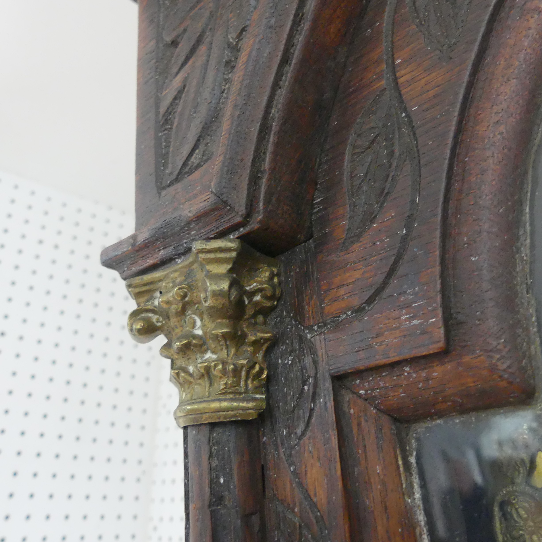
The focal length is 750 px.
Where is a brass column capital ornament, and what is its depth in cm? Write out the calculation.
Pixel: (211, 328)
Endpoints: (204, 242), (219, 420)
Apparent span = √((219 - 204)² + (420 - 242)²) = 179 px
Actual span ≈ 5.0 cm
Distance = focal length · actual span / apparent span = 750 · 5.0 / 179 = 20.9 cm
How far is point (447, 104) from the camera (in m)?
0.20
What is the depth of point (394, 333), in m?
0.19
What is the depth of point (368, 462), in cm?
19.7
